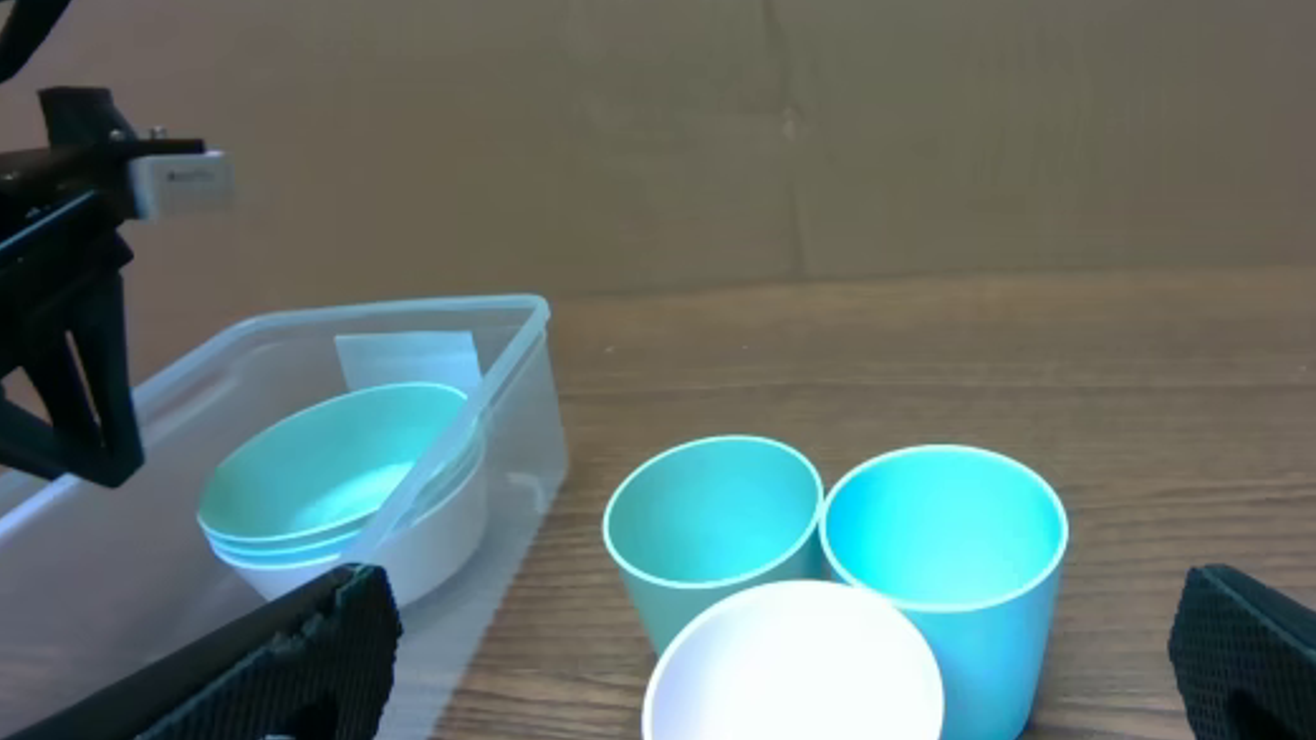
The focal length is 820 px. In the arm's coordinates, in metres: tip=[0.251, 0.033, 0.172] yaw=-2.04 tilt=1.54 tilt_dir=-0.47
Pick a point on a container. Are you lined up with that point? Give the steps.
Container: at (104, 589)
Spot straight below the gripper: below the image
Offset right in the image: about -0.311 m
Offset up in the image: about 0.192 m
Image right, in the arm's axes = (cos(yaw), sin(yaw)) = (cos(-2.04), sin(-2.04)) = (-0.452, -0.892)
Image up, in the arm's axes = (-sin(yaw), cos(yaw)) = (0.892, -0.452)
Move = offset right * image right + offset up * image up = -0.311 * (-0.452, -0.892) + 0.192 * (0.892, -0.452) = (0.312, 0.191) m
Goal = tip + move = (0.251, 0.033) + (0.312, 0.191) = (0.563, 0.224) m
Distance to move = sqrt(0.312^2 + 0.191^2) = 0.366 m
Lined up (within 0.02 m)? 0.366 >= 0.02, so no
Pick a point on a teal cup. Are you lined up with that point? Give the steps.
Teal cup: at (945, 531)
Spot straight below the gripper: below the image
Offset right in the image: about 0.045 m
Offset up in the image: about 0.161 m
Image right, in the arm's axes = (cos(yaw), sin(yaw)) = (cos(-2.04), sin(-2.04)) = (-0.452, -0.892)
Image up, in the arm's axes = (-sin(yaw), cos(yaw)) = (0.892, -0.452)
Move = offset right * image right + offset up * image up = 0.045 * (-0.452, -0.892) + 0.161 * (0.892, -0.452) = (0.123, -0.113) m
Goal = tip + move = (0.251, 0.033) + (0.123, -0.113) = (0.374, -0.080) m
Distance to move = sqrt(0.123^2 + (-0.113)^2) = 0.167 m
Lined up (within 0.02 m)? 0.167 >= 0.02, so no
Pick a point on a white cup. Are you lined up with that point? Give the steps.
White cup: at (794, 680)
Spot straight below the gripper: below the image
Offset right in the image: about -0.009 m
Offset up in the image: about 0.086 m
Image right, in the arm's axes = (cos(yaw), sin(yaw)) = (cos(-2.04), sin(-2.04)) = (-0.452, -0.892)
Image up, in the arm's axes = (-sin(yaw), cos(yaw)) = (0.892, -0.452)
Move = offset right * image right + offset up * image up = -0.009 * (-0.452, -0.892) + 0.086 * (0.892, -0.452) = (0.081, -0.031) m
Goal = tip + move = (0.251, 0.033) + (0.081, -0.031) = (0.332, 0.002) m
Distance to move = sqrt(0.081^2 + (-0.031)^2) = 0.087 m
Lined up (within 0.02 m)? 0.087 >= 0.02, so no
